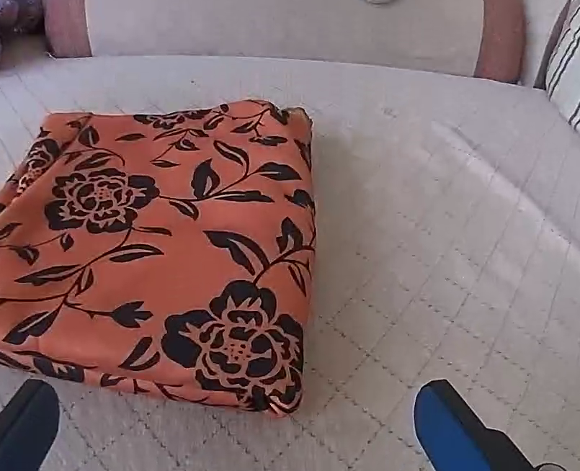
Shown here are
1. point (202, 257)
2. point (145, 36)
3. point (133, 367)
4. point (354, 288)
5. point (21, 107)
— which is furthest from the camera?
point (145, 36)

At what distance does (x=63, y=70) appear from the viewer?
55.9 cm

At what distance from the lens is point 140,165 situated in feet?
1.045

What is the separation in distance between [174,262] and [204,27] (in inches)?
18.99

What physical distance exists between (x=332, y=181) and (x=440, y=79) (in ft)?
1.129

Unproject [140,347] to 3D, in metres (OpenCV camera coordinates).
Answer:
(-0.076, 0.058, 0.215)

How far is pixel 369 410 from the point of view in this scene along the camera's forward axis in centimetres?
25.0

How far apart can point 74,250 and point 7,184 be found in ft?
0.353

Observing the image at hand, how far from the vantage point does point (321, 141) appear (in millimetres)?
454

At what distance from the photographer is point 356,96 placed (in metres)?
0.544

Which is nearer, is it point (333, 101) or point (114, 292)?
point (114, 292)

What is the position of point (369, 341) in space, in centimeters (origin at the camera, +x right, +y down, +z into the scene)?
(5.4, 7.0, 28.7)

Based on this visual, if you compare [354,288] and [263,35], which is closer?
[354,288]

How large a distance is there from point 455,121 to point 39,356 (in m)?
0.512

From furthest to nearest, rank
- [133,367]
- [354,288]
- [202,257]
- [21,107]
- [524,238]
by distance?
[21,107] > [524,238] > [354,288] > [202,257] > [133,367]

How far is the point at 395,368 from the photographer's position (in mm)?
273

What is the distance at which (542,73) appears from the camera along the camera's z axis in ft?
2.109

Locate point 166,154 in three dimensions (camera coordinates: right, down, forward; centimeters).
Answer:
(-9.4, -6.3, 33.1)

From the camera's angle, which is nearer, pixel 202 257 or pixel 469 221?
pixel 202 257

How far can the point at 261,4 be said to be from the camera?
585mm

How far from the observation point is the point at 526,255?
36.4cm

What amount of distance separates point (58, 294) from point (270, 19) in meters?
0.522

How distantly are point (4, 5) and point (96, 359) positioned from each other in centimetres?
63.5
